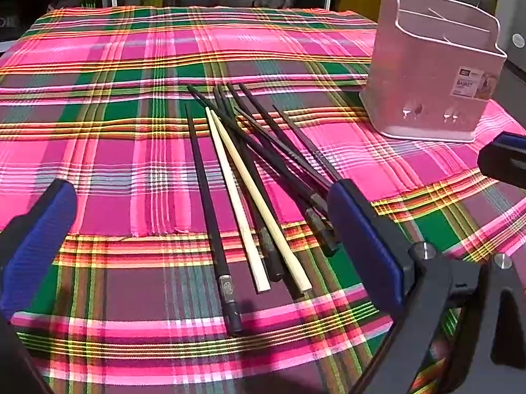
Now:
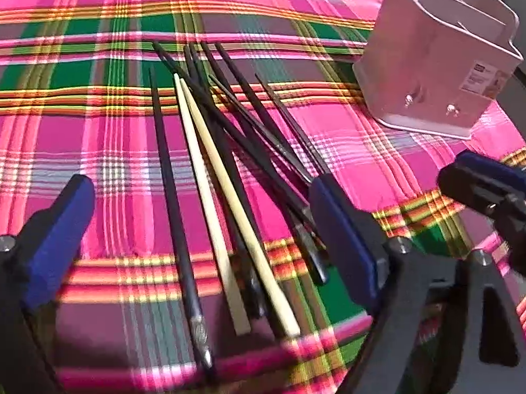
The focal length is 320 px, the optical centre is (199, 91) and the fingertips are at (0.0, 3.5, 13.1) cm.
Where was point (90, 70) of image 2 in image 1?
[136, 107]
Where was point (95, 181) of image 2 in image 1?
[144, 183]
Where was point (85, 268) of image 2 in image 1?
[134, 243]
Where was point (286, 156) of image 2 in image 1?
[299, 162]
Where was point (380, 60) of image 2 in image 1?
[378, 82]
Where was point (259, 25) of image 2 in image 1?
[276, 68]
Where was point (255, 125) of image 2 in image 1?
[273, 141]
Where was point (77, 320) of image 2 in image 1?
[125, 281]
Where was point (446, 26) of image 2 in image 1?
[427, 40]
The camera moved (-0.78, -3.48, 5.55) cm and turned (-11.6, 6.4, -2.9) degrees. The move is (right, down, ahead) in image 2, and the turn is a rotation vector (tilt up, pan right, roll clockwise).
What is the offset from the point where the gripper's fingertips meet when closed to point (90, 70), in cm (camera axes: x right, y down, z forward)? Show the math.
In image 1: (136, 107)
Lens distortion: small
Without the rotation = (136, 107) rotated by (11.6, -6.4, 2.9) degrees = (98, 37)
Parallax in y = 37 - 70 = -33 px
Pixels from centre = 37 - 91 = -54 px
Depth = (focal length * move down - pixels from centre * move ahead) / parallax = (320 * (-3.48) - (-54) * 5.55) / (-33) = (-1113.6 - (-299.7)) / (-33) = -813.9 / (-33) = 24.7 cm
Right of the camera ~ -8.9 cm
Down from the camera ~ -1.7 cm
Offset = (right, down, depth) - fingertips = (-8.9, -1.7, 24.7) - (0.0, 3.5, 13.1) = (-8.9, -5.2, 11.6) cm
Between the fingers? no
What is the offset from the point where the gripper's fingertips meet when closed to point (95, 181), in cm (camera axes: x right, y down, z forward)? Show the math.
In image 1: (144, 183)
Lens distortion: small
Without the rotation = (144, 183) rotated by (11.6, -6.4, 2.9) degrees = (106, 114)
Parallax in y = 114 - 181 = -67 px
Pixels from centre = 114 - 91 = 23 px
Depth = (focal length * move down - pixels from centre * move ahead) / parallax = (320 * (-3.48) - 23 * 5.55) / (-67) = (-1113.6 - 127.65) / (-67) = -1241.25 / (-67) = 18.5 cm
Right of the camera ~ -6.4 cm
Down from the camera ~ 5.5 cm
Offset = (right, down, depth) - fingertips = (-6.4, 5.5, 18.5) - (0.0, 3.5, 13.1) = (-6.4, 2.0, 5.4) cm
Between the fingers? no
